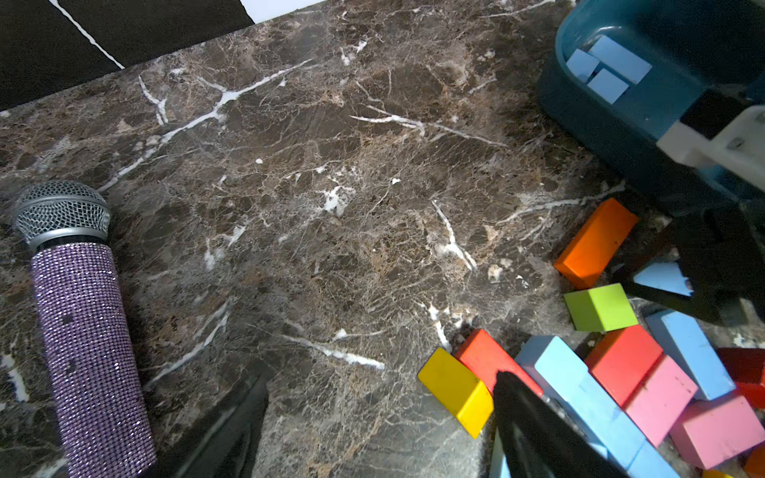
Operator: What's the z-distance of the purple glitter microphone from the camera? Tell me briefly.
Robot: It's roughly 19 centimetres from the lens.
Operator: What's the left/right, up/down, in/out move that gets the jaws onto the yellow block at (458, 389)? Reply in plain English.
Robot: 6 centimetres to the right, 9 centimetres down and 6 centimetres forward in the hand's frame.
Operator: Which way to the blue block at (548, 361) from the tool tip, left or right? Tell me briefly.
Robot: The blue block at (548, 361)? right.
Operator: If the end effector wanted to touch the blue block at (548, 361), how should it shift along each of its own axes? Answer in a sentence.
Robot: Shift 12 centimetres to the right, 8 centimetres down and 7 centimetres forward.
